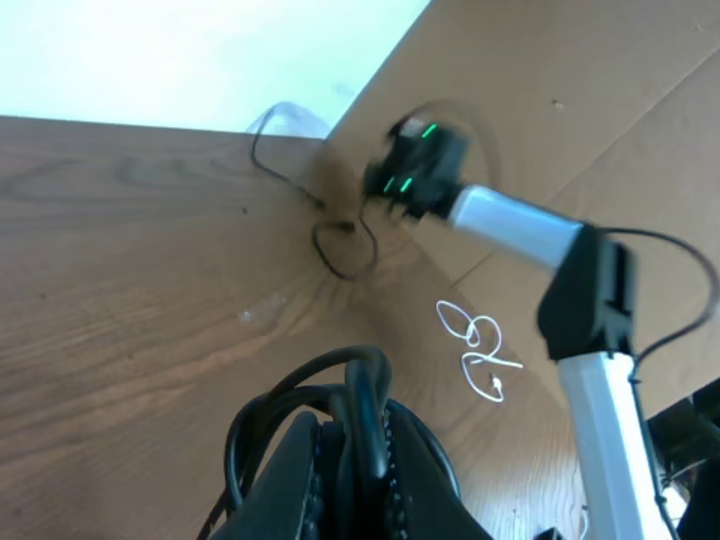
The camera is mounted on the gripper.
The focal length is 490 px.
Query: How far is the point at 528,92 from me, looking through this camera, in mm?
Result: Estimated at 844 millimeters.
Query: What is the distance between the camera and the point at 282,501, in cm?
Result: Looks like 6.2 centimeters.
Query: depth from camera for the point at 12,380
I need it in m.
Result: 0.339 meters, roughly.
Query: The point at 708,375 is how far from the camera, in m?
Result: About 0.814 meters from the camera.
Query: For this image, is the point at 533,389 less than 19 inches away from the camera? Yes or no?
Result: No.
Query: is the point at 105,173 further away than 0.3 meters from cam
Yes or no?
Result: Yes.
